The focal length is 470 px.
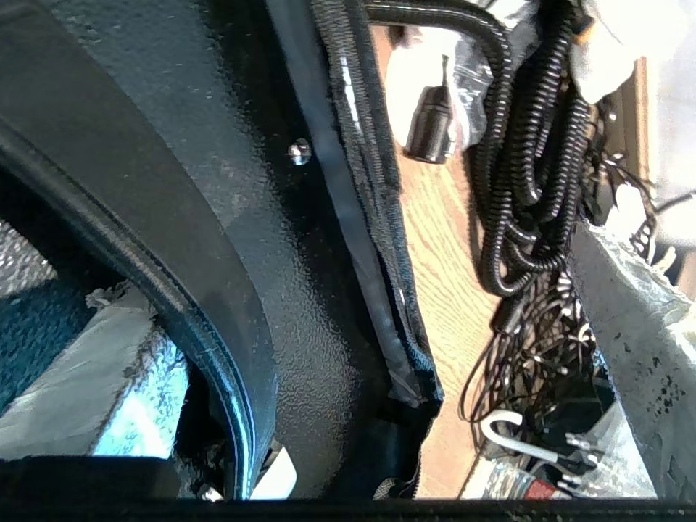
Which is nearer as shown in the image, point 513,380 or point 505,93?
point 505,93

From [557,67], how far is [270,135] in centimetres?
31.2

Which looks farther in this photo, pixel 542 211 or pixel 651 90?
pixel 651 90

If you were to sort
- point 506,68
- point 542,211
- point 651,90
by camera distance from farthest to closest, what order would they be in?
point 651,90 > point 542,211 > point 506,68

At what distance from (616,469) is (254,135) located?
2.113ft

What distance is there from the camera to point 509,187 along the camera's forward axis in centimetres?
47.5

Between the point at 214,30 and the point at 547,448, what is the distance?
2.261 ft

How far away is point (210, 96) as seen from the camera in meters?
0.23

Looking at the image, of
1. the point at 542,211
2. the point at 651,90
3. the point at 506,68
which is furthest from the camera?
the point at 651,90

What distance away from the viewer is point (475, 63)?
373 millimetres

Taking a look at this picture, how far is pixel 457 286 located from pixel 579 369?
393 mm

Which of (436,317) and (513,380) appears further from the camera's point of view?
(513,380)

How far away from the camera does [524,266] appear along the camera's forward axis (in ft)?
1.85

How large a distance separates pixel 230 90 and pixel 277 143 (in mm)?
39

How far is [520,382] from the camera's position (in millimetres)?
692

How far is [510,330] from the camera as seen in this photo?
2.050 feet

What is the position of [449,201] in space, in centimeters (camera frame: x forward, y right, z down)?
(42.6, 9.2, -5.5)

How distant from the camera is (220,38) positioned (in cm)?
22.1

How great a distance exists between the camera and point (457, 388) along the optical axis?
563mm

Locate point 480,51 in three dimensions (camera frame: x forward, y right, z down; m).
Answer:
(0.369, 0.106, -0.168)

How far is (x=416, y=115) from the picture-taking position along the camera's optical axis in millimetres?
357

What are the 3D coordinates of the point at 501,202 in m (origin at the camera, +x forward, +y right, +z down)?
(0.477, 0.158, -0.060)

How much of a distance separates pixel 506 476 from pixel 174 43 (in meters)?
0.74
